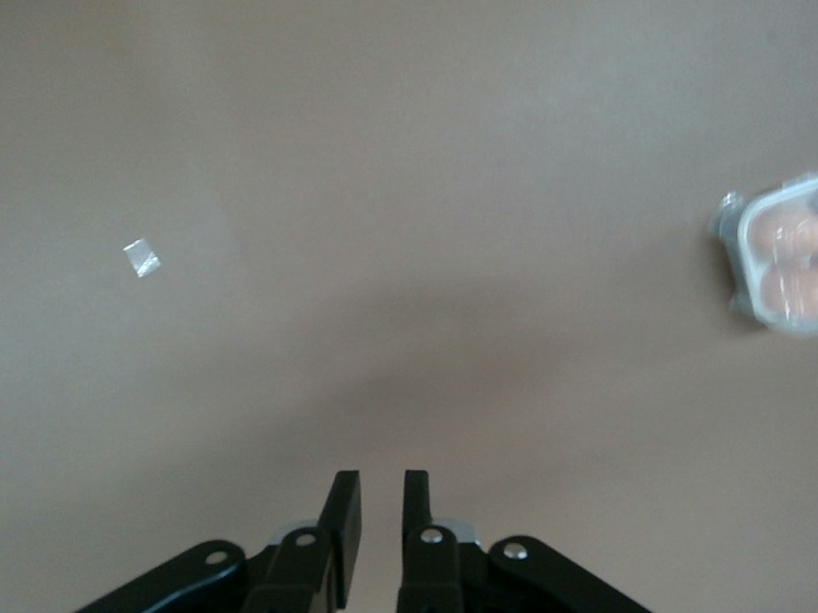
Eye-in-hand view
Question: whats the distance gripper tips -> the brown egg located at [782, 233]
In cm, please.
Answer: 35.6 centimeters in a straight line.

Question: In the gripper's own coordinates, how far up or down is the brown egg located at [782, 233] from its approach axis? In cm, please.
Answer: You'd move 10.2 centimeters up.

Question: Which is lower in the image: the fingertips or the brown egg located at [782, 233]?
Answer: In the image, the fingertips appear lower than the brown egg located at [782, 233].

